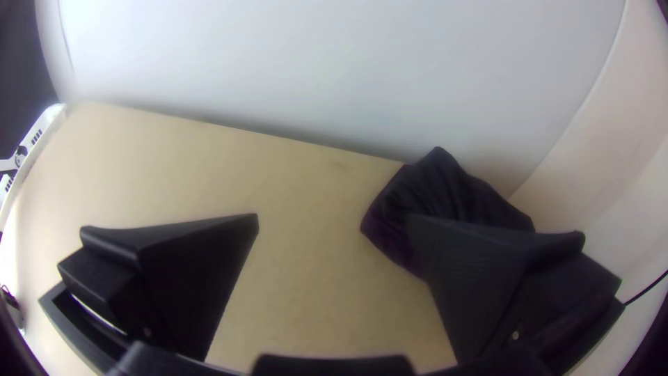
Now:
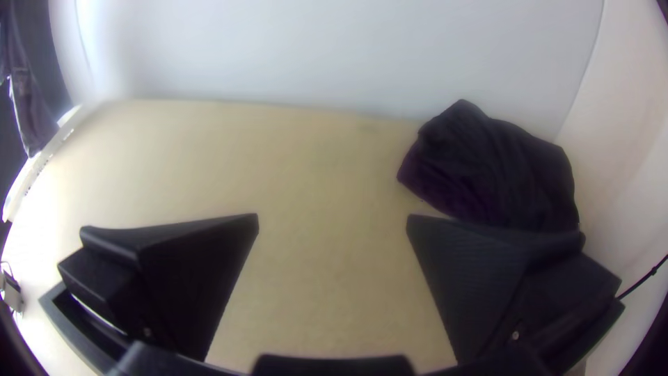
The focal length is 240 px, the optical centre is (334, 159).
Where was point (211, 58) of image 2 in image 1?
[188, 66]
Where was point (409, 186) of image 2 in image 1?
[370, 238]
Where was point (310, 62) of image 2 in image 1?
[287, 81]
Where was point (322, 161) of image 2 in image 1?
[288, 205]
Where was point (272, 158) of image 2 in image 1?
[241, 197]
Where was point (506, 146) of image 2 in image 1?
[471, 219]
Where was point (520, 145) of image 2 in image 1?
[485, 218]
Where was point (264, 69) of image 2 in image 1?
[240, 84]
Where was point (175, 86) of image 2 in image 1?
[153, 90]
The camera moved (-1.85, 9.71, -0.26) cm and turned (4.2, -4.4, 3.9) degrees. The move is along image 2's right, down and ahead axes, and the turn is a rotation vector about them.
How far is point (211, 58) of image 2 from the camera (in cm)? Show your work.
In image 1: (188, 66)
Lens distortion: too large to triangulate
Estimated depth ≈ 53.1 cm
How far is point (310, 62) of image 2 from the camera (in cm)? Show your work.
In image 1: (287, 81)
Lens distortion: too large to triangulate
Estimated depth ≈ 51.5 cm
